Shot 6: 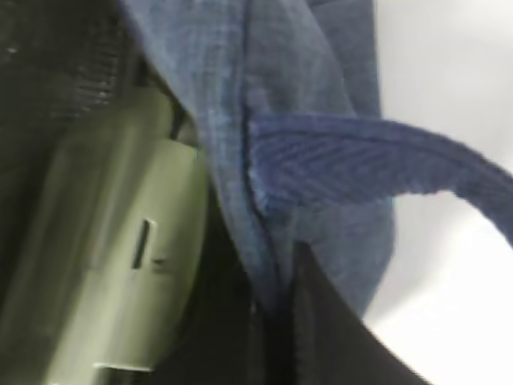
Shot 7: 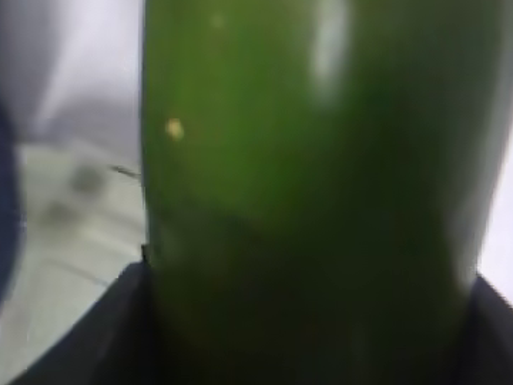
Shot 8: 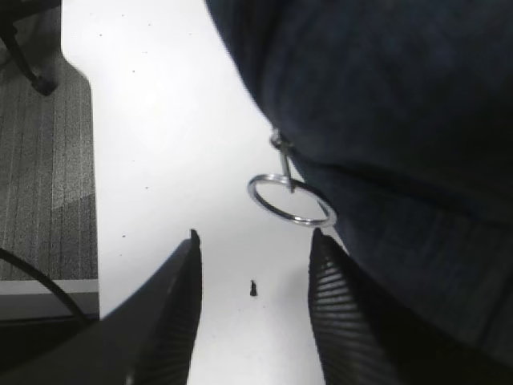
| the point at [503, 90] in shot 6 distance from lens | 0.222 metres. |
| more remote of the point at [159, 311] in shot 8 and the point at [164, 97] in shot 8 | The point at [164, 97] in shot 8. |
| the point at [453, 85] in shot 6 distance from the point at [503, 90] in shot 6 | 0.022 metres. |
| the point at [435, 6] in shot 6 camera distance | 0.230 metres. |
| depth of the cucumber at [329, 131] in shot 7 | 0.080 metres. |
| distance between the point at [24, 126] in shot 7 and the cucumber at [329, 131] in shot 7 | 0.241 metres. |
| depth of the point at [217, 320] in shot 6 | 0.085 metres. |
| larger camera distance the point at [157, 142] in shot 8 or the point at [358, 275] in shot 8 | The point at [157, 142] in shot 8. |
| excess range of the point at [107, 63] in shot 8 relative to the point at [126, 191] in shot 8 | 0.061 metres. |
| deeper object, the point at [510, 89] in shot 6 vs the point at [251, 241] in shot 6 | The point at [510, 89] in shot 6. |
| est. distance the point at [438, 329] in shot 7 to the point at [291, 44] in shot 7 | 0.047 metres. |
